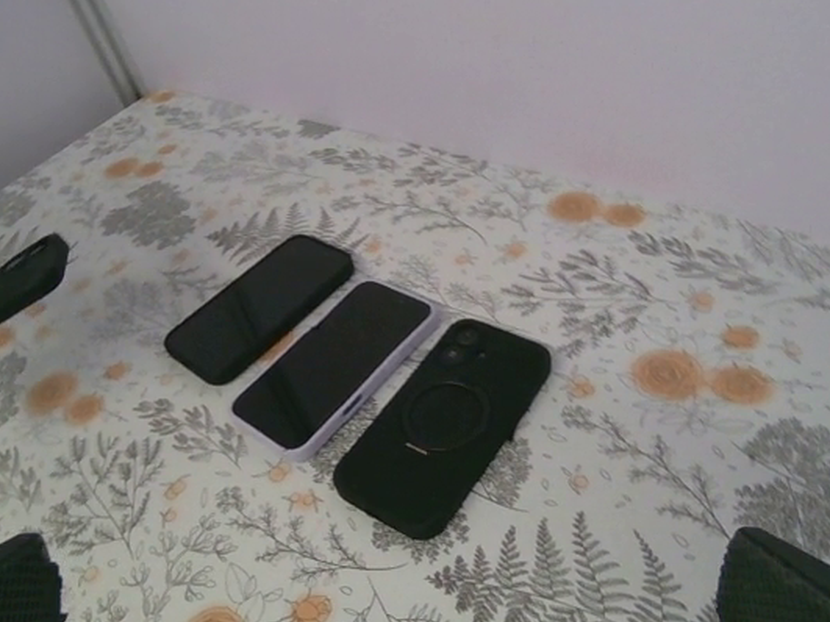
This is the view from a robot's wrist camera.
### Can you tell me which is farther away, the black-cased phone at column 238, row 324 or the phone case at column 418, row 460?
The black-cased phone

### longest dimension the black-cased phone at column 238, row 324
Around 15.2 centimetres

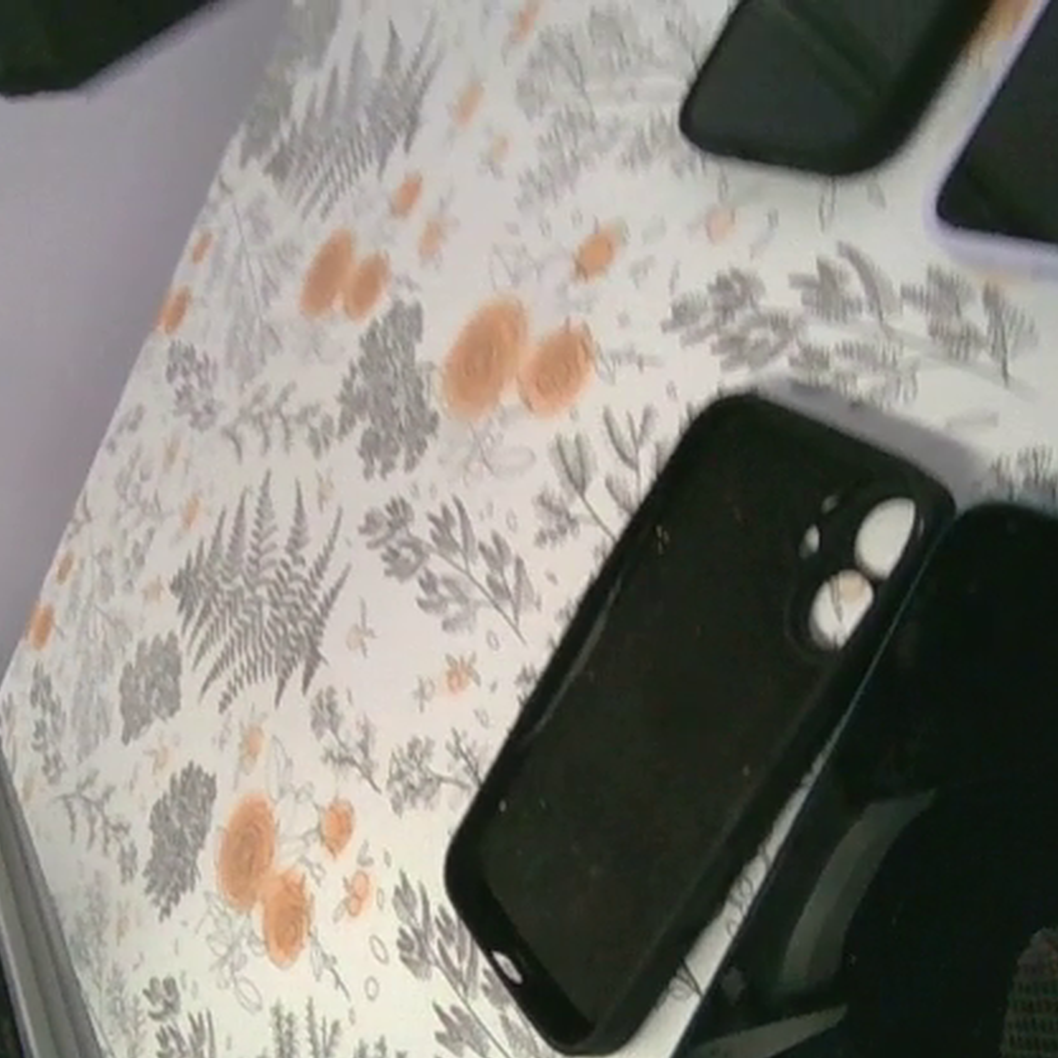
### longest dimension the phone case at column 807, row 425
Around 16.1 centimetres

